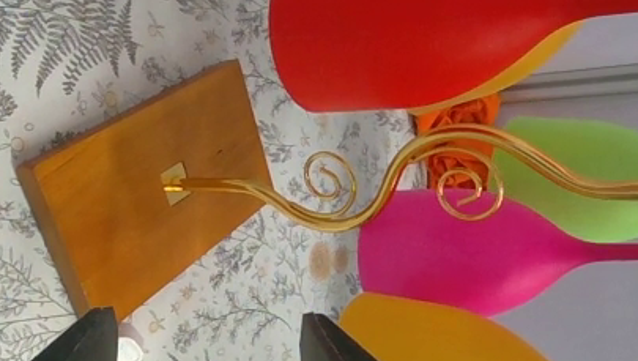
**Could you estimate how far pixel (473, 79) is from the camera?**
29.4 cm

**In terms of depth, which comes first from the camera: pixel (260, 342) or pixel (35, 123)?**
Pixel (35, 123)

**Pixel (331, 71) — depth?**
30.5 cm

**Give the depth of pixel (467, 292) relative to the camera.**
38.7 cm

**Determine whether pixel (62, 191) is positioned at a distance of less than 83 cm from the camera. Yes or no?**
Yes

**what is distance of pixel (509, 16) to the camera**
28.1 cm

